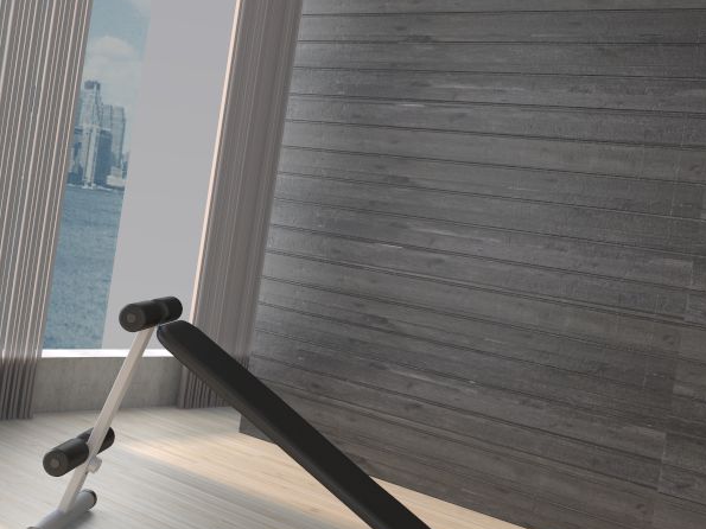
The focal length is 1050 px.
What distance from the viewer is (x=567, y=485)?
4088mm

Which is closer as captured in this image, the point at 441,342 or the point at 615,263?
the point at 615,263

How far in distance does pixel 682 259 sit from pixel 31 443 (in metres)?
2.60

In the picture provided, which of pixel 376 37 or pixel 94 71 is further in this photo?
pixel 94 71

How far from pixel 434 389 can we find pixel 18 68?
2.20 m

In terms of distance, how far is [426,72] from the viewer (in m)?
4.57

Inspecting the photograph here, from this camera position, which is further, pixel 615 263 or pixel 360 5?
pixel 360 5

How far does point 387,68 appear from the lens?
468 centimetres

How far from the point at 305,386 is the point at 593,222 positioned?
5.04ft

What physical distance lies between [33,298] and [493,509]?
84.6 inches

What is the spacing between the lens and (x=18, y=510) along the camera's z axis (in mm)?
3313

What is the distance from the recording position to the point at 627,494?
3.96 metres

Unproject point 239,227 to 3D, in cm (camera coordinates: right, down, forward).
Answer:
(-60, -20, 553)

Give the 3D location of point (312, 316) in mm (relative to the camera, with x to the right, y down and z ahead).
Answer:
(-187, 237, 4843)

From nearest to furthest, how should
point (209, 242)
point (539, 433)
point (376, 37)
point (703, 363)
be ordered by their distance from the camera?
point (703, 363)
point (539, 433)
point (376, 37)
point (209, 242)

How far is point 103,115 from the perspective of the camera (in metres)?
33.3

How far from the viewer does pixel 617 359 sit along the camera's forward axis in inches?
158

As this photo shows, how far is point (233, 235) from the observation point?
18.1 feet

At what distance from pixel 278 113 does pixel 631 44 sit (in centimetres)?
216

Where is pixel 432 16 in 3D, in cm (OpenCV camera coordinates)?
(34, -107, 456)

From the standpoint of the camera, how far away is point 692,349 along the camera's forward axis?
3.85m

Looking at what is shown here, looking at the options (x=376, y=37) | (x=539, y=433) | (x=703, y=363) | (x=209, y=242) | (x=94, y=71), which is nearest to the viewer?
(x=703, y=363)

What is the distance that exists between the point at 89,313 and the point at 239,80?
2952 centimetres
